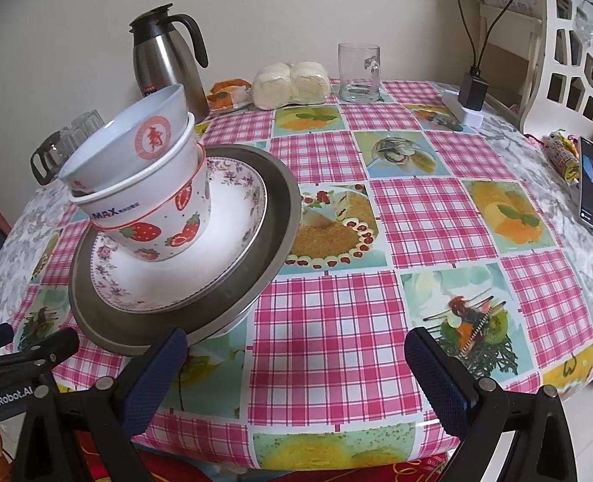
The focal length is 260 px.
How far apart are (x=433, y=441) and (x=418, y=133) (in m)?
0.40

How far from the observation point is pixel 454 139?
348 millimetres

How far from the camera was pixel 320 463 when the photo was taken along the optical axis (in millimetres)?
133

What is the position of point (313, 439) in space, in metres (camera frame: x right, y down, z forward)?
(0.012, 0.133, 0.140)

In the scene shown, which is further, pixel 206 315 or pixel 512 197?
pixel 512 197

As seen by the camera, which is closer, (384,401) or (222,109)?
(384,401)

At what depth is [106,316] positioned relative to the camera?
0.511 ft

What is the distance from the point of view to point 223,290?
15.8 centimetres

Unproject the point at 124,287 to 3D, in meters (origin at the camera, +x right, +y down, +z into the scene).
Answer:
(-0.150, 0.039, 0.190)

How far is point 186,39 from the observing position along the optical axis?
0.46m

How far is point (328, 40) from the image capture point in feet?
1.64

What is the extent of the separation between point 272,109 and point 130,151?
391 millimetres

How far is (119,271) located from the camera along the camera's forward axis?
8.02 inches

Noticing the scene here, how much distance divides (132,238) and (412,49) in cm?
73.4

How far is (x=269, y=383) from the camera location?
16.8cm

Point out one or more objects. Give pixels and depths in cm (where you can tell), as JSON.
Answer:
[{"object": "empty glass mug", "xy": [359, 73]}, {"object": "steel flask", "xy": [167, 64], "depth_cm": 36.4}, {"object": "white chair", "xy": [565, 56]}, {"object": "pink checked cloth", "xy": [331, 299], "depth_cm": 21.0}, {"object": "charger", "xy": [473, 96], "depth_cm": 34.5}, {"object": "orange packet", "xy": [226, 94], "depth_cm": 45.2}]

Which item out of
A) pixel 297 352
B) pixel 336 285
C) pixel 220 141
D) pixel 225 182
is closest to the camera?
pixel 297 352

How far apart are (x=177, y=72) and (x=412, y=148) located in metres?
0.43
